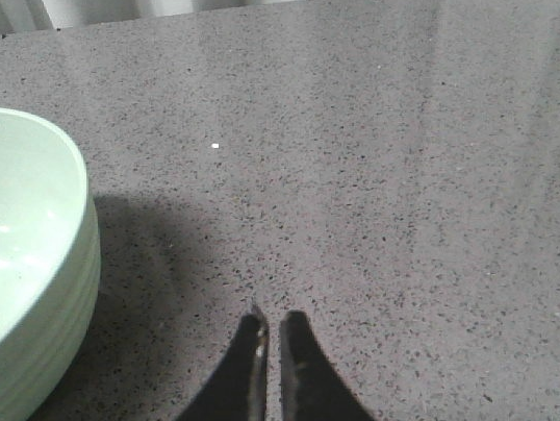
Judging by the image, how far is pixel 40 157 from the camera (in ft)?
0.873

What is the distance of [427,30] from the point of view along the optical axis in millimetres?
476

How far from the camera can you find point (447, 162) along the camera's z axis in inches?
13.59

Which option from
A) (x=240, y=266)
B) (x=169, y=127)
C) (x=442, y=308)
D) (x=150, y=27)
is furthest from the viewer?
(x=150, y=27)

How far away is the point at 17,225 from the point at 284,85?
0.240 metres

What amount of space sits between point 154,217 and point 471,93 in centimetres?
25.6

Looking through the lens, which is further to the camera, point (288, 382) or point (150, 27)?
point (150, 27)

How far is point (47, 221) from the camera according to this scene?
28.7cm

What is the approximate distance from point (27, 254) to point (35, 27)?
40.8 cm

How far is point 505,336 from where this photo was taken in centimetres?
25.1

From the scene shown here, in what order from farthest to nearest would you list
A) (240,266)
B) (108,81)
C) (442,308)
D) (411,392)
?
(108,81) → (240,266) → (442,308) → (411,392)

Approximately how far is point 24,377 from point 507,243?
9.79 inches

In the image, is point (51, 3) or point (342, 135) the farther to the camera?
point (51, 3)

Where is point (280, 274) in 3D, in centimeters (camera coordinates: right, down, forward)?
(0.0, 3.7, 29.2)

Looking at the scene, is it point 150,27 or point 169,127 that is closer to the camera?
point 169,127

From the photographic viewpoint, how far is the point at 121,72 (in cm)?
48.2

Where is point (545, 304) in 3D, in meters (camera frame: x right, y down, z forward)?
(0.133, 0.047, 0.261)

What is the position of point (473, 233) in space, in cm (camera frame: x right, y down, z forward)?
(11.2, 1.4, 29.9)

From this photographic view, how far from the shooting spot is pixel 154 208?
1.125 ft

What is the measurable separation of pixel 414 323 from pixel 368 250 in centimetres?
5.3

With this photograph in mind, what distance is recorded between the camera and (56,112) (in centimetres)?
44.3

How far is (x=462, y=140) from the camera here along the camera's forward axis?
0.359m

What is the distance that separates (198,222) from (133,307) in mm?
70
